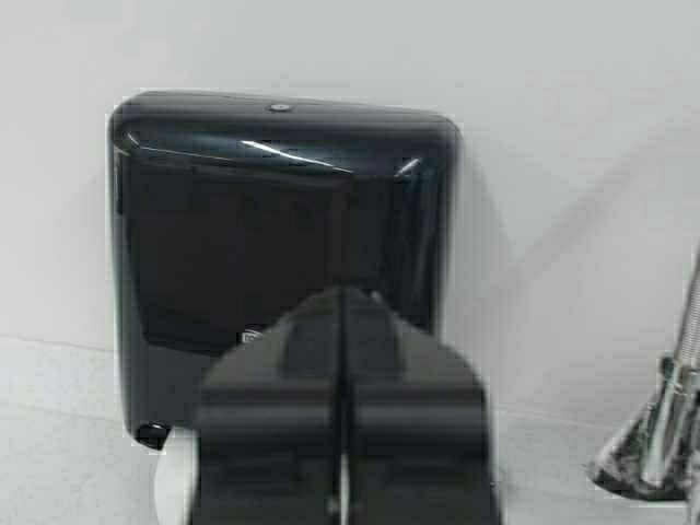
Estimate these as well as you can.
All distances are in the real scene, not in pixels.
- For the log: distance between pixel (637, 492) and pixel (325, 242)?
- 327 mm.
- For the log: distance between pixel (228, 36) and pixel (654, 158)?
- 421 mm.
- For the log: distance between pixel (144, 117) and pixel (240, 295)?
- 171 mm.
- What's the depth to pixel (240, 295)?
- 611 mm.
